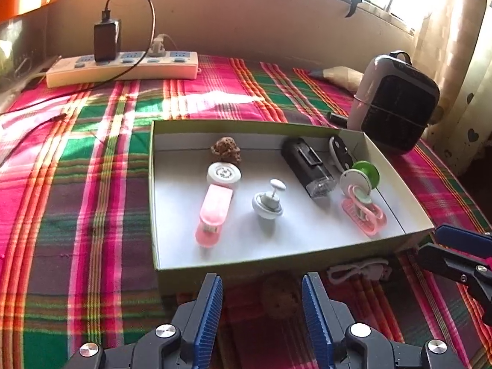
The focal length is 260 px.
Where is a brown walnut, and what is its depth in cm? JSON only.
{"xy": [226, 148], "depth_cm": 21.6}
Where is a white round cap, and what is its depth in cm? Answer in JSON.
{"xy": [224, 174], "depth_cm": 20.7}
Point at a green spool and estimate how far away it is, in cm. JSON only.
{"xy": [364, 177], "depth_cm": 23.4}
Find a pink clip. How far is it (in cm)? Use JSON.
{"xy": [212, 218], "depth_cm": 16.8}
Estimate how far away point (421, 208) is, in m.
0.23
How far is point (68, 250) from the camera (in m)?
0.15
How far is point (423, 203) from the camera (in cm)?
29.9
